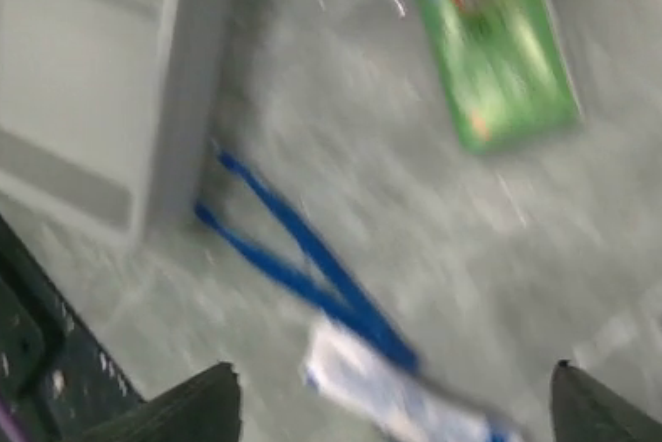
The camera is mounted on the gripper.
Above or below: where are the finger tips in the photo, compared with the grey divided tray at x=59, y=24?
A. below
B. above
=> A
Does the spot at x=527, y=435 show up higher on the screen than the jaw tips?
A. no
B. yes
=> A
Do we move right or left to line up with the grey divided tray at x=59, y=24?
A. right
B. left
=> B
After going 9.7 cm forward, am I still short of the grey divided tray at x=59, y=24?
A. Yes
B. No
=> A
